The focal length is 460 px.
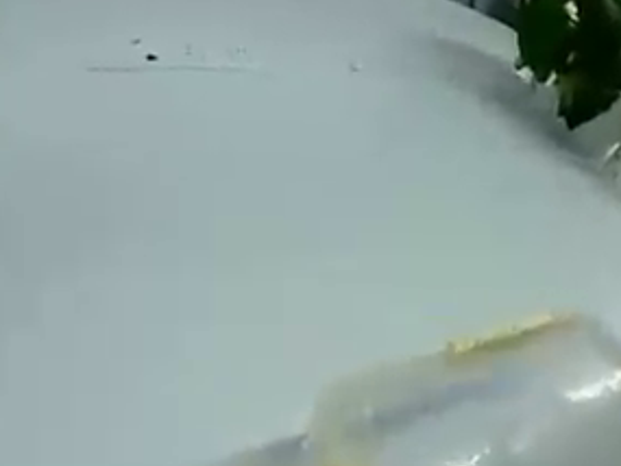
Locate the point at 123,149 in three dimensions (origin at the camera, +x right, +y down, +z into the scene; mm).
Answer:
(-120, -56, 273)

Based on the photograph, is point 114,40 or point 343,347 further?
point 114,40

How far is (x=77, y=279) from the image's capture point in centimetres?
20.3

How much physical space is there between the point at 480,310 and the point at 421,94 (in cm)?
29.7

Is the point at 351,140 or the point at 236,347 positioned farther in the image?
the point at 351,140

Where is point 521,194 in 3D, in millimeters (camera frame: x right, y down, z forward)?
(203, -43, 421)

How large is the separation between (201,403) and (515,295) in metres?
0.232

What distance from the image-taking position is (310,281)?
0.818 feet

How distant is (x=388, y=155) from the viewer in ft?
1.219

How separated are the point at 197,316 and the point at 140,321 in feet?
0.091

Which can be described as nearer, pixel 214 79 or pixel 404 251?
pixel 404 251

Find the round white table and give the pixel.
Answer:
[44,236]

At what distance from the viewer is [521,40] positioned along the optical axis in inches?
24.25

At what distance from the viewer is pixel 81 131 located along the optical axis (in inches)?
10.71

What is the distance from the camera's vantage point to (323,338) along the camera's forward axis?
22.6cm

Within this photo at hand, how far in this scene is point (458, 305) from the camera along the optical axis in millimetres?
277

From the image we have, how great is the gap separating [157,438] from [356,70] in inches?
16.19

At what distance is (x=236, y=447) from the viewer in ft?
0.569
